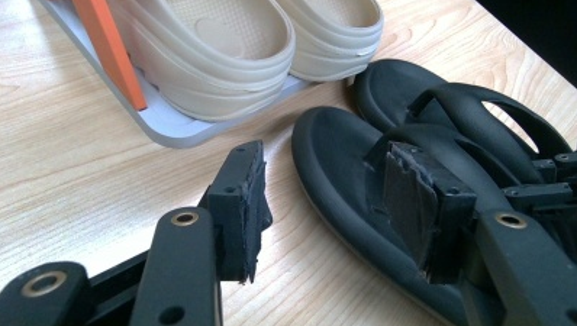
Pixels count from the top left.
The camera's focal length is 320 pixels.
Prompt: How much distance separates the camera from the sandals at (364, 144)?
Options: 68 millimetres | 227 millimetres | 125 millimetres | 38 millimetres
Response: 227 millimetres

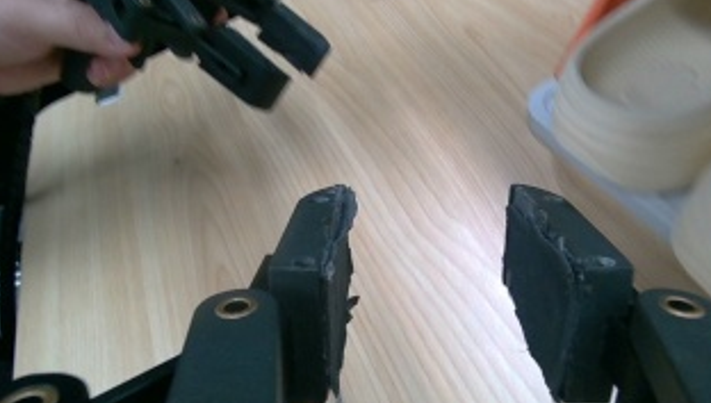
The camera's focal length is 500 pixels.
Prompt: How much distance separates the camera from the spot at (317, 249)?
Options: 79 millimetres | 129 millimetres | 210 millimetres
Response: 79 millimetres

